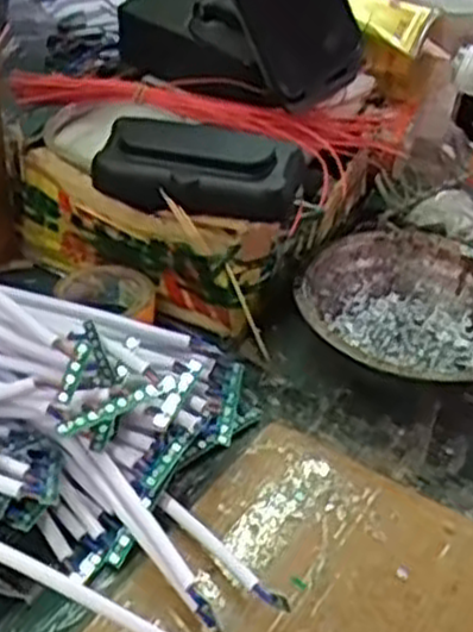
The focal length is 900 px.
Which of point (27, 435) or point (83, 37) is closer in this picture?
point (27, 435)

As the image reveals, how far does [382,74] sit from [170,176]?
0.679 ft

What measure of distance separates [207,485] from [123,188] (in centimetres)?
16.0

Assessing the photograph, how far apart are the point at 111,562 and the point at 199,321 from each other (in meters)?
0.166

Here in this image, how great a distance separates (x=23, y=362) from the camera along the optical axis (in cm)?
39.5

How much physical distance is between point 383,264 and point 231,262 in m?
0.105

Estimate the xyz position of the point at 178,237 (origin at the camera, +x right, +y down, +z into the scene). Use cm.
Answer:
(-3.0, -4.1, 46.6)

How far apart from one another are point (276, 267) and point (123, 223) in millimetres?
85

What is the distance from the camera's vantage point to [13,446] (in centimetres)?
37.2

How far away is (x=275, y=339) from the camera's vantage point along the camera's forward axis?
488 mm

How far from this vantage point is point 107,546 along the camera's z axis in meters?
0.368

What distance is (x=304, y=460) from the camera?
1.385ft

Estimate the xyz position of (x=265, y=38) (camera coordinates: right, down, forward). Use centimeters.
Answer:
(1.6, -15.0, 48.0)

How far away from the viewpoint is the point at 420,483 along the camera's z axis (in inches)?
16.66

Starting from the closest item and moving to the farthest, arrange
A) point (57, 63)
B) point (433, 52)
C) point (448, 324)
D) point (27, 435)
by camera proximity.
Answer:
point (27, 435) < point (448, 324) < point (433, 52) < point (57, 63)

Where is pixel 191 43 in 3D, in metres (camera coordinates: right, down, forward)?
(-0.027, -0.164, 0.533)

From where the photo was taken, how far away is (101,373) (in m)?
0.383

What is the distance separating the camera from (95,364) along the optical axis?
381 millimetres

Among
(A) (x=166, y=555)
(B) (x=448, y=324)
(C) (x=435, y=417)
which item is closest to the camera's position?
(A) (x=166, y=555)

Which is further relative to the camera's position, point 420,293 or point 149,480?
point 420,293

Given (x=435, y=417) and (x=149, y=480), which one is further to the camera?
(x=435, y=417)

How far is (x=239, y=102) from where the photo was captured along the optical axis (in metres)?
0.529

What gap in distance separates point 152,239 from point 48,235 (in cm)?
7.4
